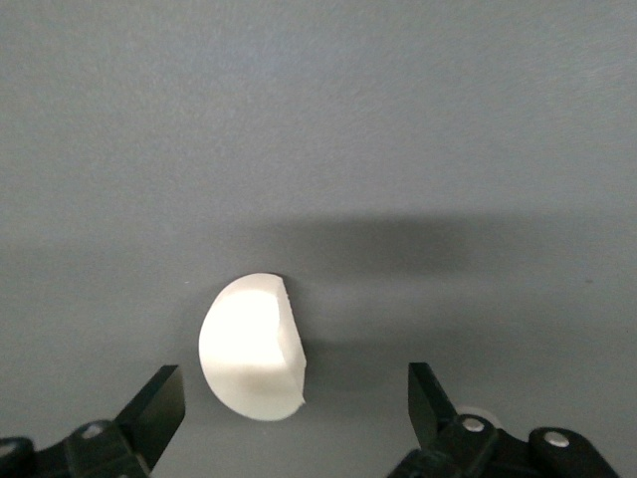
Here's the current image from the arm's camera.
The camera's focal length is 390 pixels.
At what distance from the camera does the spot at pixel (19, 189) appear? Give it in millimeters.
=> 184 mm from the camera.
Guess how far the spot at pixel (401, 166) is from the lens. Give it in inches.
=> Looks like 7.2 in.
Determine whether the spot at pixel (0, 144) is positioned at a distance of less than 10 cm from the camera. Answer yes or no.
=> no
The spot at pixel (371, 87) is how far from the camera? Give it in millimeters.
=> Its depth is about 175 mm.
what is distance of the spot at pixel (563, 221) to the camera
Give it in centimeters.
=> About 19.0 cm from the camera.
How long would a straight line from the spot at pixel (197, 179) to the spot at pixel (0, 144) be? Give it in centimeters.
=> ~9.3 cm
